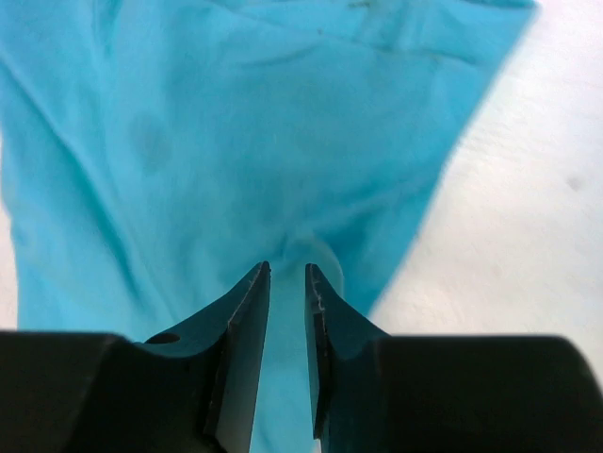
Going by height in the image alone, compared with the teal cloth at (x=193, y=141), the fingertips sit lower.
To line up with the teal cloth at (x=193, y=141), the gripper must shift left.
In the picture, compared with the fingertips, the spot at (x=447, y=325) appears lower.
